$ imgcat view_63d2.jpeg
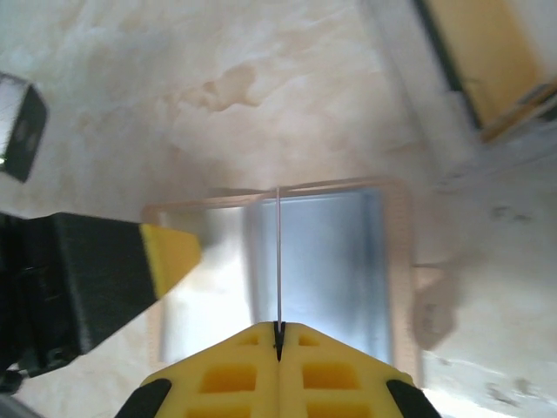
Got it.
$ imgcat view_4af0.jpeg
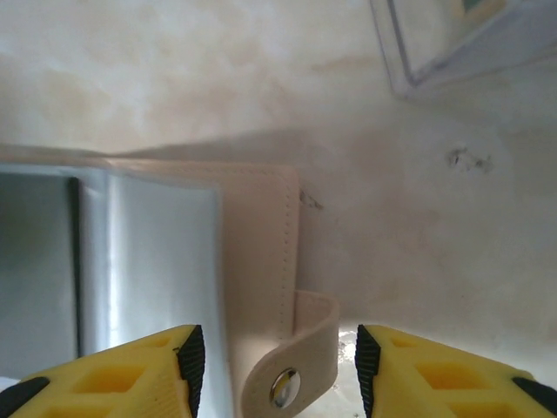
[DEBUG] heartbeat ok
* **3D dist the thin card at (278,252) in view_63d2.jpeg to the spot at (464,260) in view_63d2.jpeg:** 0.089 metres
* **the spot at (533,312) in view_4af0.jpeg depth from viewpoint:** 0.109 metres
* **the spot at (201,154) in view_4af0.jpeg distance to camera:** 0.128 metres
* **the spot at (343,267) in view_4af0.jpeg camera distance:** 0.121 metres
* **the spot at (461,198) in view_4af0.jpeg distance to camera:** 0.110 metres
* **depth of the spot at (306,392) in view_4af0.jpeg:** 0.107 metres
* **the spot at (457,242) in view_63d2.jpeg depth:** 0.150 metres
